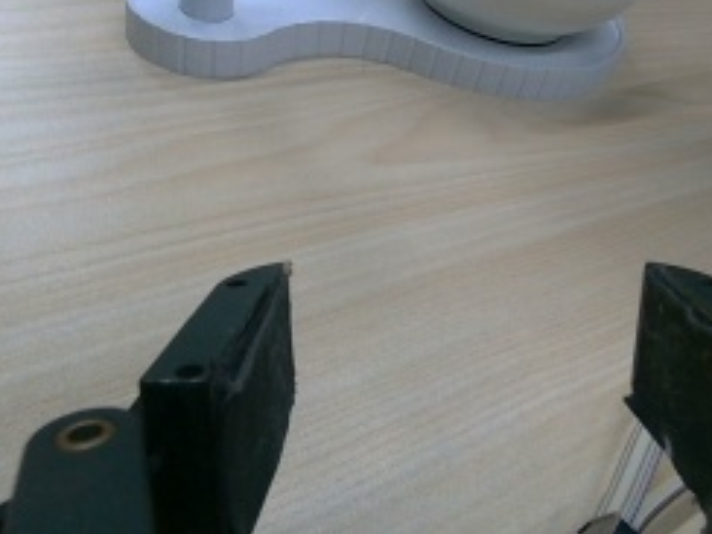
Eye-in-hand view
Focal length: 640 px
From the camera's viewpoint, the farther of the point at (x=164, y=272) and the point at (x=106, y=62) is the point at (x=106, y=62).
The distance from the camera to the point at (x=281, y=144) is 22.0 centimeters.
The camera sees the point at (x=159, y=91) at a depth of 22.7 centimeters.
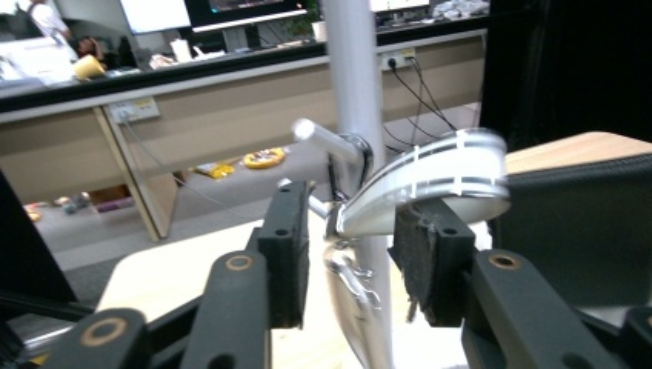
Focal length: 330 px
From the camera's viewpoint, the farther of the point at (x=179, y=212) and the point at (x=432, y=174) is the point at (x=179, y=212).
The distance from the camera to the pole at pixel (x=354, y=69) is 14.1 centimeters.
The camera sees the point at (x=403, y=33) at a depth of 146.6 centimeters.
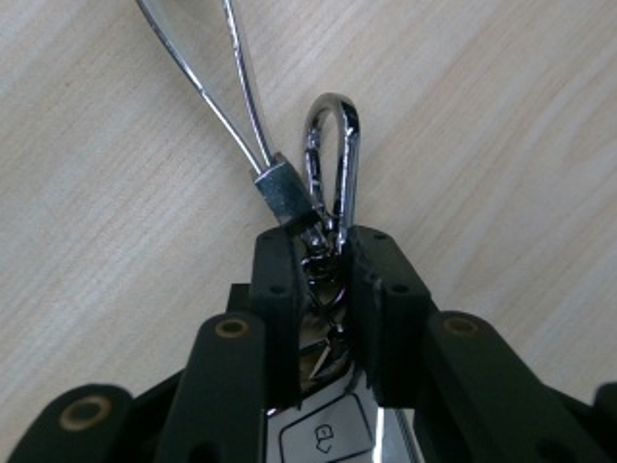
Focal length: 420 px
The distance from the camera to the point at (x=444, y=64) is 11.8 centimeters.
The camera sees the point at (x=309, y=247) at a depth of 9.2 centimeters.
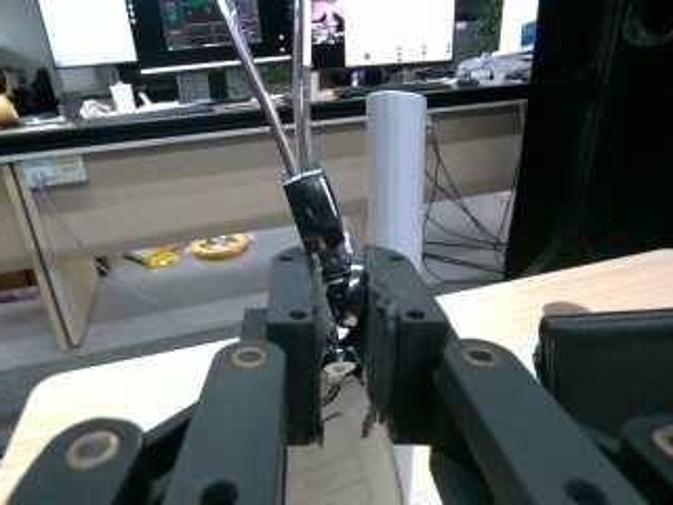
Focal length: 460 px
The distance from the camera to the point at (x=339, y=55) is 199.7 centimeters.
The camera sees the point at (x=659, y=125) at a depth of 122.9 centimeters.
